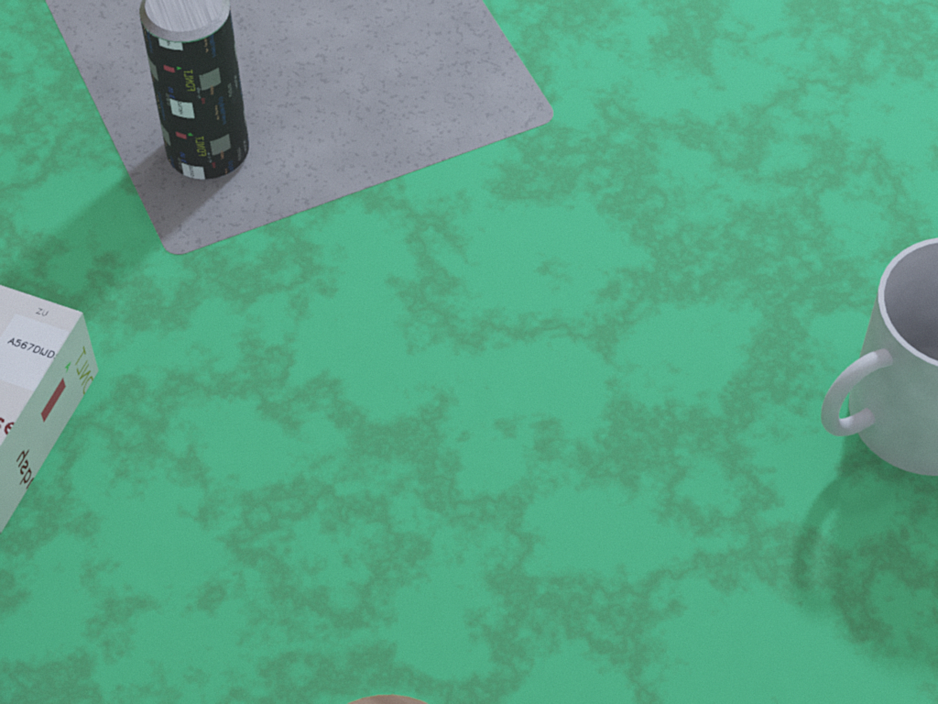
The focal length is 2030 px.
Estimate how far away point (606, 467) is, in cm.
116.2
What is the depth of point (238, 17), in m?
1.363
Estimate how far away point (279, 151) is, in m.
1.296
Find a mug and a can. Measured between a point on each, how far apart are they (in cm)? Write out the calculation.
Mug: at (895, 368), depth: about 110.0 cm
Can: at (196, 85), depth: about 120.6 cm
Difference in the image plane: about 42.8 cm
Depth difference = 120.6 - 110.0 = 10.6 cm
Straight-line distance = sqrt(difference in the image plane^2 + depth difference^2) = sqrt(42.8^2 + 10.6^2) = 44.1 cm
